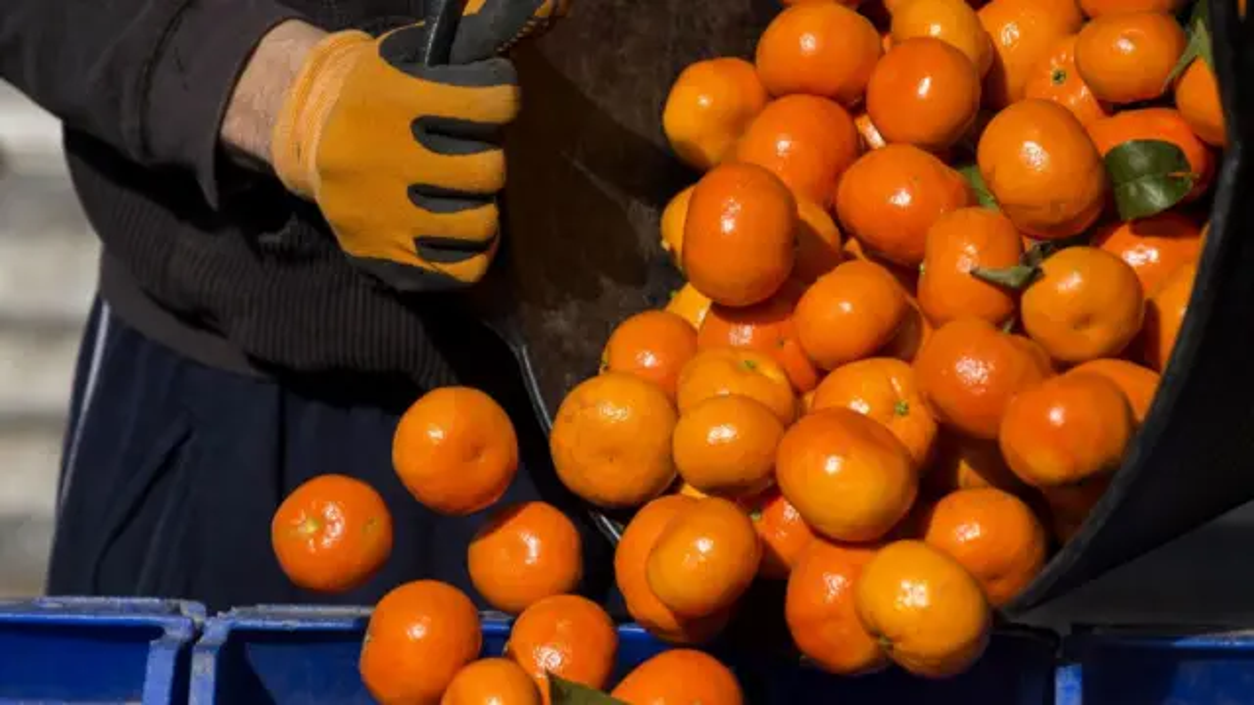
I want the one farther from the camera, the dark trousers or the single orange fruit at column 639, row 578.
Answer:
dark trousers
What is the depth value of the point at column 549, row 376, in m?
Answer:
1.30
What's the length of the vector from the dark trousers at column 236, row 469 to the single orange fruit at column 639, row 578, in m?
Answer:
0.40
